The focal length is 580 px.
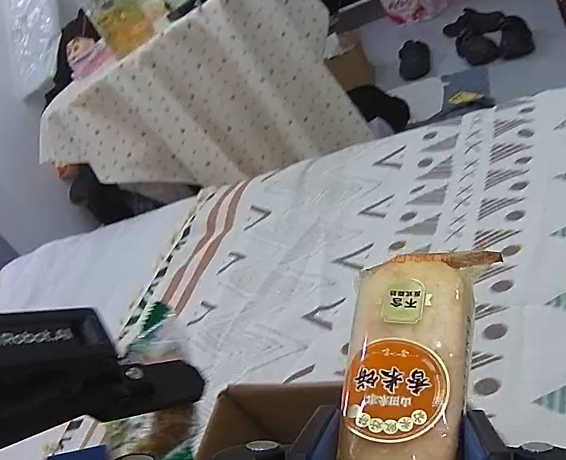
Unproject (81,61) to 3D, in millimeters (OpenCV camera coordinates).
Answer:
(-430, -350, 1120)

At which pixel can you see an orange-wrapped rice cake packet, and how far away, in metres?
(406, 384), 0.126 metres

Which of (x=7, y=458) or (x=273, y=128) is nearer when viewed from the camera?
(x=7, y=458)

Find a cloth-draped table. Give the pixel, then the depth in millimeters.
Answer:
(201, 83), 926 millimeters

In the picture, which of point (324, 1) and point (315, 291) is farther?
point (324, 1)

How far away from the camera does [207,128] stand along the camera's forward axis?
954mm

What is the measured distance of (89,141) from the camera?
3.153 ft

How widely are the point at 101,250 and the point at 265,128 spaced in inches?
14.01

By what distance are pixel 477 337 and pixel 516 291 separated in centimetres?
4.8

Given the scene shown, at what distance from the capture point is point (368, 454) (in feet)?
0.39

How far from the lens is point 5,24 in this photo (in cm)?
165.3

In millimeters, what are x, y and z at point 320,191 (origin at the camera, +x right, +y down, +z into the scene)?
(46, -48, 713)

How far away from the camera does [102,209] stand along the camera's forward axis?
4.961ft

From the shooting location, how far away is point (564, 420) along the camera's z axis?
0.30m

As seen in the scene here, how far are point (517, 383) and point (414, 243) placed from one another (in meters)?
0.21

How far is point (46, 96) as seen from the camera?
5.212ft

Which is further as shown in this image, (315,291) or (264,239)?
(264,239)

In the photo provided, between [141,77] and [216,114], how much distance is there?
5.66 inches

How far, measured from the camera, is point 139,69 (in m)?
0.88
